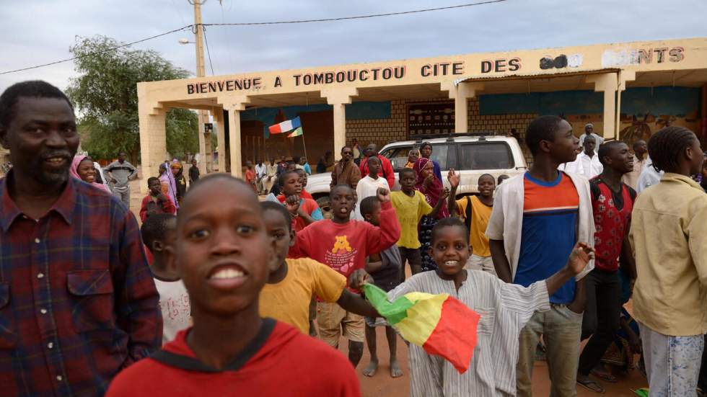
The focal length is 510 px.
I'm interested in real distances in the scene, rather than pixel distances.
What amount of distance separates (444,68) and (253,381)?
14.8 meters

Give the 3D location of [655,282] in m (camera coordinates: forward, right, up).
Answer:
(2.77, 1.63, -0.46)

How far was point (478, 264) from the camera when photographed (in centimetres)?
514

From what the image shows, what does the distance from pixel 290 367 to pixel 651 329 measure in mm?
2440

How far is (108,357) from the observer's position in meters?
1.66

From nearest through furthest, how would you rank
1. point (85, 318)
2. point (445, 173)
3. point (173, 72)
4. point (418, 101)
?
point (85, 318)
point (445, 173)
point (418, 101)
point (173, 72)

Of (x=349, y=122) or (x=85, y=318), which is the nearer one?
(x=85, y=318)

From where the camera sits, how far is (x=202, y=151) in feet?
74.8

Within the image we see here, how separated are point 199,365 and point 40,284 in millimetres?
725

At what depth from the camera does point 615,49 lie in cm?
1377

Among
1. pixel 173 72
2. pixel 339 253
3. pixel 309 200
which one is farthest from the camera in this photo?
pixel 173 72

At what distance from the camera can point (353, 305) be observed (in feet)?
7.52

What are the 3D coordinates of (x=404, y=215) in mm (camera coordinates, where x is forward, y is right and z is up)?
(5645, 559, -182)

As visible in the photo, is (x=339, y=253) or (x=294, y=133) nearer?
(x=339, y=253)

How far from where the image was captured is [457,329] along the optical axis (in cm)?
224

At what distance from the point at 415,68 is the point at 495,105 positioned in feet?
14.4

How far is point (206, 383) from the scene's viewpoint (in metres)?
1.15

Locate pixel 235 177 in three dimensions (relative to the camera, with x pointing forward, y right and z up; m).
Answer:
(1.29, -0.30, 0.05)

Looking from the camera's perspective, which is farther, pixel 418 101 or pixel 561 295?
pixel 418 101

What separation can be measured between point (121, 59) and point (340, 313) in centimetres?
2593

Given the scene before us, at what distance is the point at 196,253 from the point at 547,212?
7.59 ft

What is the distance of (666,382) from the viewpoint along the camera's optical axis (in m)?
2.73

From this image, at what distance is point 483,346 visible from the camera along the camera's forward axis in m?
2.57
